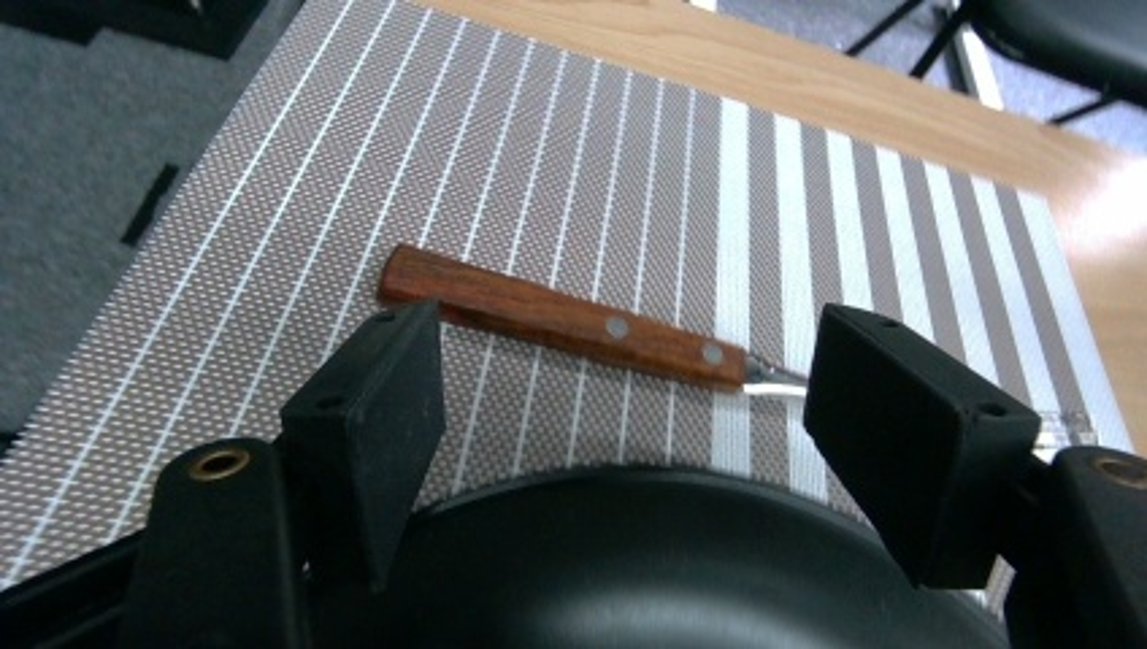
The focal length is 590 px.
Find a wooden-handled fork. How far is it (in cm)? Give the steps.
Position in the image: (569, 323)
Opposite edges: (587, 357), (601, 304)
Apparent size = sqrt((601 - 587)**2 + (357 - 304)**2) = 55 px
True size ~ 1.4 cm
Distance = focal length * true size / apparent size = 590 * 1.4 / 55 = 15.0 cm
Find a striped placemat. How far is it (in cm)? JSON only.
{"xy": [569, 163], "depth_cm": 19.4}
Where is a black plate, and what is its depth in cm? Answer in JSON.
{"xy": [664, 569], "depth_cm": 11.6}
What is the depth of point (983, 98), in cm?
139.5
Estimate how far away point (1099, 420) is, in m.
0.196
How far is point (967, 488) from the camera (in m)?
0.072
